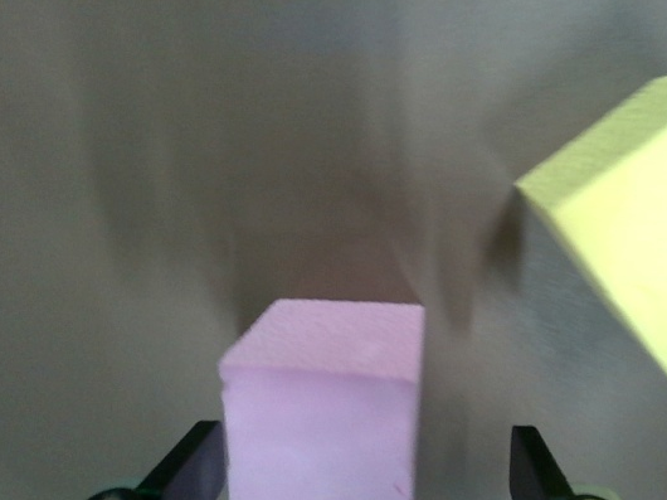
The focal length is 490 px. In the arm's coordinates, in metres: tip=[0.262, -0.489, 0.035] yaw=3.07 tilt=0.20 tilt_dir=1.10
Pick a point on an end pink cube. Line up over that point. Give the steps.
End pink cube: at (322, 442)
Spot straight below the gripper: (368, 450)
Gap right in the picture ≈ -0.009 m
Gap up in the picture ≈ 0.018 m
Picture right, in the arm's axes = (cos(yaw), sin(yaw)) = (cos(3.07), sin(3.07)) = (-0.997, 0.072)
Picture up, in the arm's axes = (-sin(yaw), cos(yaw)) = (-0.072, -0.997)
Move = gap right × picture right + gap up × picture up = -0.009 × (-0.997, 0.072) + 0.018 × (-0.072, -0.997) = (0.008, -0.019) m
Target = tip + move = (0.262, -0.489) + (0.008, -0.019) = (0.270, -0.508) m
Distance to move = √(0.008² + (-0.019)²) = 0.021 m
Lined up before the move (within 0.02 m)? 0.021 ≥ 0.02, so no
